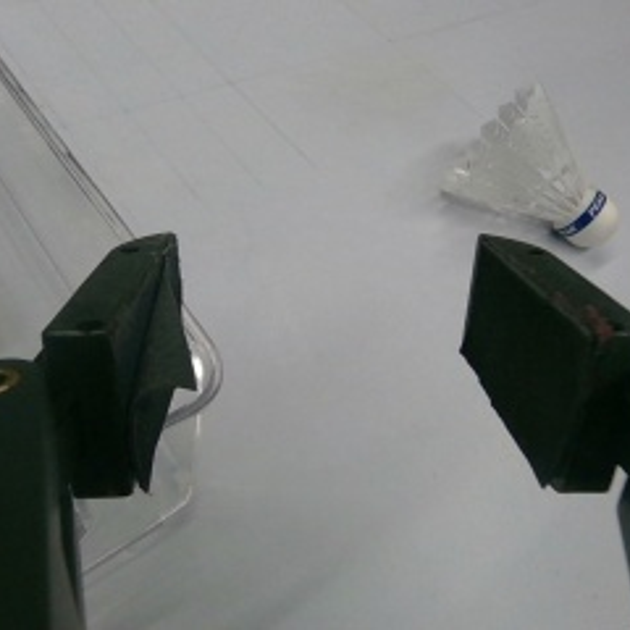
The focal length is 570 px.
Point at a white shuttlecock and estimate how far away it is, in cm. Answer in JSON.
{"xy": [518, 177], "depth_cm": 24.7}
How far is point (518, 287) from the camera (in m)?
0.10
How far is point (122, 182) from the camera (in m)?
0.24
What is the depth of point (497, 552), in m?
0.18
